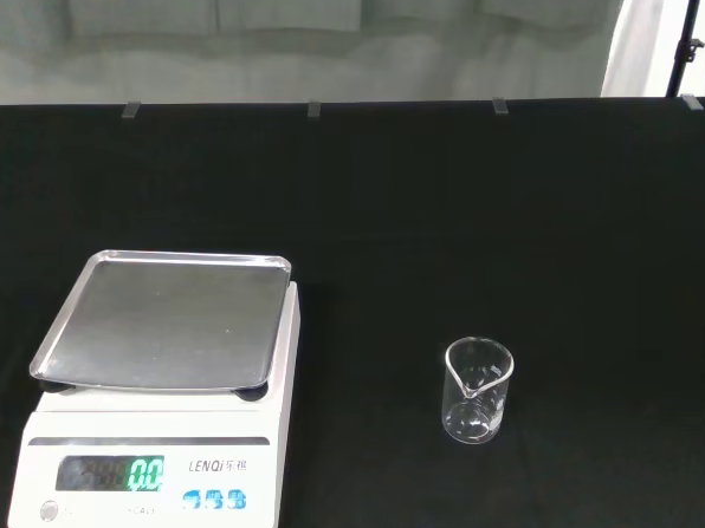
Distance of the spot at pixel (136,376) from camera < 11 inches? No.
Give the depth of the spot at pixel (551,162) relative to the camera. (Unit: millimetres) 927 millimetres.
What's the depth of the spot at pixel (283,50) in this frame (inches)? 49 inches.
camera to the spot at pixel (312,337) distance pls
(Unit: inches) 27 inches.
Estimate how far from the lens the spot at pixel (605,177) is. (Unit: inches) 35 inches.
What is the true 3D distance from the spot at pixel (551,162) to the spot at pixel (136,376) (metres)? 0.60 metres.
